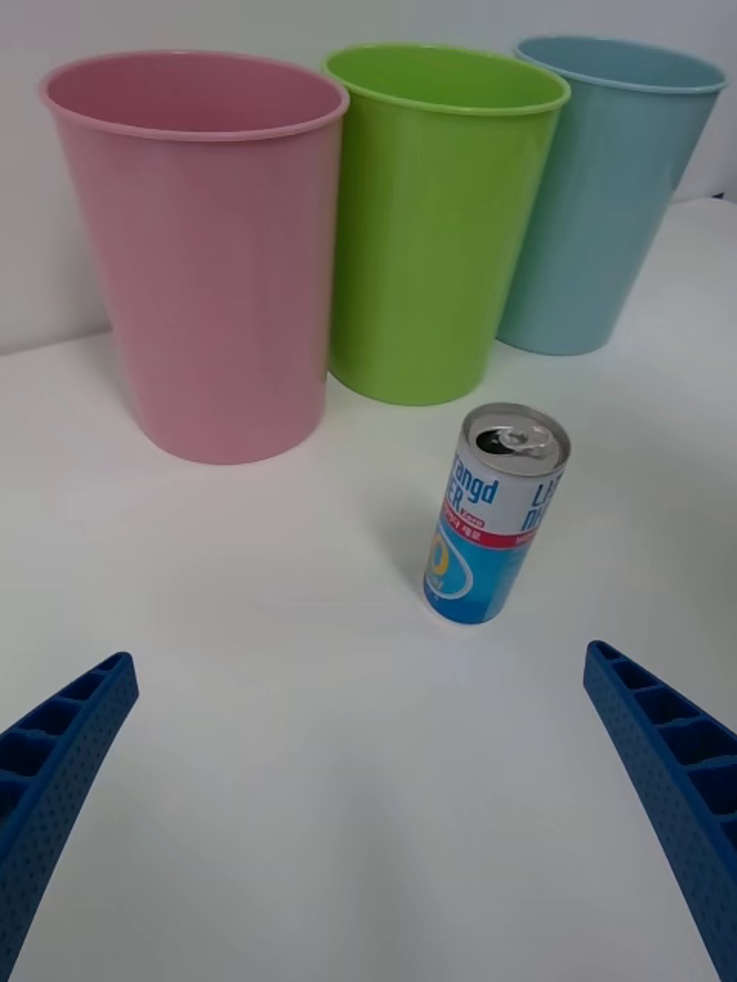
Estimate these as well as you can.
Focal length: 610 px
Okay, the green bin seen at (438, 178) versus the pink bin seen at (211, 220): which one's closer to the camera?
pink bin
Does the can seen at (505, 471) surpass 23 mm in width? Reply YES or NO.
YES
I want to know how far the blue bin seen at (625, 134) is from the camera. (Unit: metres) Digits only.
0.428
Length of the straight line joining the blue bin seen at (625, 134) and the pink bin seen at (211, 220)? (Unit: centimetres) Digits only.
31.4
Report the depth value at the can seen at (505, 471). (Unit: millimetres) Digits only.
274
